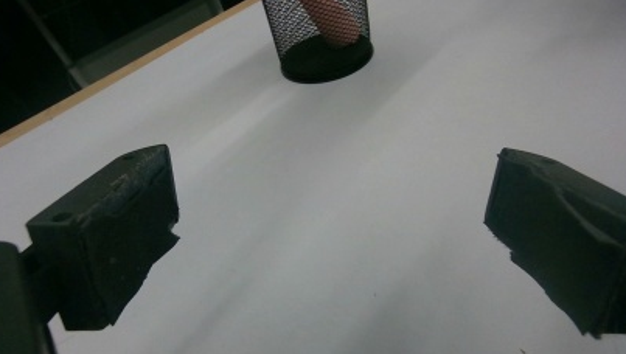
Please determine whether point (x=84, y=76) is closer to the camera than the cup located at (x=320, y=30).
Nope.
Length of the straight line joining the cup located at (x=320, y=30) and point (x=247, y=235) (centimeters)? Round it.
17 centimeters.
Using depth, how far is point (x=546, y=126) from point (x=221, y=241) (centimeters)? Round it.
19 centimeters.
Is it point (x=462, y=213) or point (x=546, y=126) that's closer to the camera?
Point (x=462, y=213).
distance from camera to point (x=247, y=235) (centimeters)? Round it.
18 centimeters.
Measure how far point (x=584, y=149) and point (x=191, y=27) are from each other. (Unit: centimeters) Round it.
183 centimeters.
